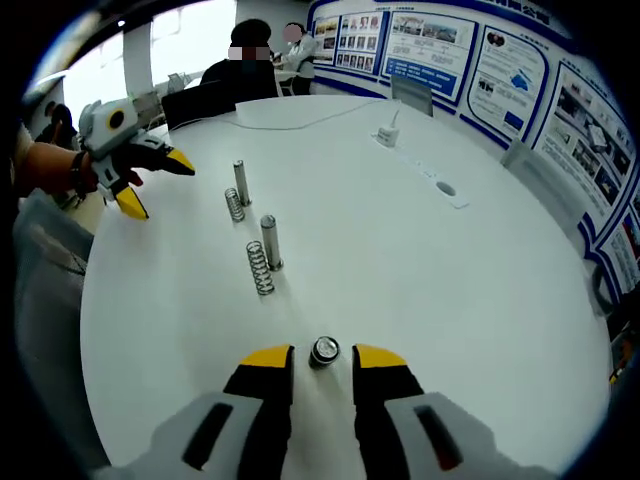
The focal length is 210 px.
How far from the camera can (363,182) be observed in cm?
29.5

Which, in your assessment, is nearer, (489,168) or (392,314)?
(392,314)

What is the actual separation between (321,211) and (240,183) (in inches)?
3.91

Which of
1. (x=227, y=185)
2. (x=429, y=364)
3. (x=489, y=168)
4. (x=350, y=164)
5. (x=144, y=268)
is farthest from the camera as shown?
(x=489, y=168)

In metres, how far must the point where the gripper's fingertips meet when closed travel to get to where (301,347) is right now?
0.035

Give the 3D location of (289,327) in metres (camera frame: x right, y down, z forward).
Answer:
(-0.027, 0.063, 0.159)

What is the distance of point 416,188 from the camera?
0.306 m

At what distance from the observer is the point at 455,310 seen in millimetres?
179

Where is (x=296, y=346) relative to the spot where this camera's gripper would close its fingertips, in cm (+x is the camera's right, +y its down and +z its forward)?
(-2.5, 1.4, 2.4)

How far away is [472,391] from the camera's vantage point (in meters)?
0.124

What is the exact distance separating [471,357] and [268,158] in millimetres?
384

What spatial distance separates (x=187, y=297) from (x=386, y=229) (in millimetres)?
223

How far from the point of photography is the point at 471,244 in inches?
9.53

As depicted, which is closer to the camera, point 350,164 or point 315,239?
point 315,239

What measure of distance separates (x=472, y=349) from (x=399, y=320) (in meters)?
0.090

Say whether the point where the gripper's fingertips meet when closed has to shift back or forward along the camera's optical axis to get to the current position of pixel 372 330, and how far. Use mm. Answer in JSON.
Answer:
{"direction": "forward", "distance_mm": 38}

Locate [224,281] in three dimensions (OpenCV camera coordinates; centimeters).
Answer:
(-9.1, 3.1, 17.7)

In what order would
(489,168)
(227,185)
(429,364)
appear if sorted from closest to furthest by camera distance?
(429,364)
(227,185)
(489,168)

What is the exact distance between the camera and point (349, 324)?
0.165 meters

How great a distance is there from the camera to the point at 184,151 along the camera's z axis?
334 mm

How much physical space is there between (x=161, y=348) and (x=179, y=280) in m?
0.070

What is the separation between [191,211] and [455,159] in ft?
1.924

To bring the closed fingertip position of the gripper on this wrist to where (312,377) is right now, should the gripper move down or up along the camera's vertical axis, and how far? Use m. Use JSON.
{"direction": "down", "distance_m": 0.034}

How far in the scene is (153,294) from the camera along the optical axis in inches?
6.09

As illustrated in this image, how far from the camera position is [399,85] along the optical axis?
3.403ft

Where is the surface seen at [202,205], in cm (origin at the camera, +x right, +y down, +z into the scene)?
(-15.5, -5.5, 23.6)

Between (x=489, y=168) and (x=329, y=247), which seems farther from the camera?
(x=489, y=168)
